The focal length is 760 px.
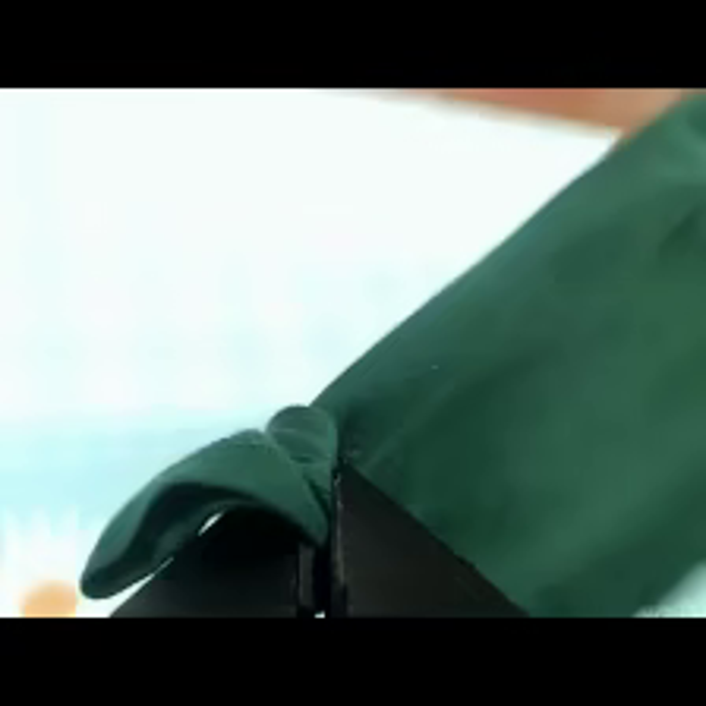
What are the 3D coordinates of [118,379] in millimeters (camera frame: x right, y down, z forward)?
(-152, 11, 547)

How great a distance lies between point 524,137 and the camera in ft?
2.939

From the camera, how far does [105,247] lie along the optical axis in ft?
1.916

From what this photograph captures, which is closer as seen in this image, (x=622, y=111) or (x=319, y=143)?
(x=319, y=143)

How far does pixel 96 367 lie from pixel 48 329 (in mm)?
42

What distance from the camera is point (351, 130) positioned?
765mm

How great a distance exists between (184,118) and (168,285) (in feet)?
0.574

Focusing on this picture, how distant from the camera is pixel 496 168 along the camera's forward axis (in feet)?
2.776

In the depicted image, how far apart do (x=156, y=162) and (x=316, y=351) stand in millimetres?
210

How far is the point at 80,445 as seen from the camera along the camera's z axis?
0.515 m

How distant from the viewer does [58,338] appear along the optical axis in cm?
53.7

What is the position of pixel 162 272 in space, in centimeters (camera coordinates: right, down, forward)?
(-13.2, -7.3, 59.9)

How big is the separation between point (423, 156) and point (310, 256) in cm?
21.2

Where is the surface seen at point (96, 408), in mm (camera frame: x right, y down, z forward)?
(-163, 30, 531)

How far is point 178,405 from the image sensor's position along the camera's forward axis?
562mm

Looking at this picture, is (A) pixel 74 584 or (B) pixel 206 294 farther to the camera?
(B) pixel 206 294

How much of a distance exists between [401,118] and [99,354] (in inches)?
17.35

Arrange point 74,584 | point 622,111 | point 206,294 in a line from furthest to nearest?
point 622,111, point 206,294, point 74,584

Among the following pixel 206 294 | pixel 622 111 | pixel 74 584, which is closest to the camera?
pixel 74 584

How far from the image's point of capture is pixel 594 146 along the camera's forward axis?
37.66 inches

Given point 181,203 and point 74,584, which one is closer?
point 74,584

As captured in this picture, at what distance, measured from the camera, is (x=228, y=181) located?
666 mm

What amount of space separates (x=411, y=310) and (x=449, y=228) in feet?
0.392
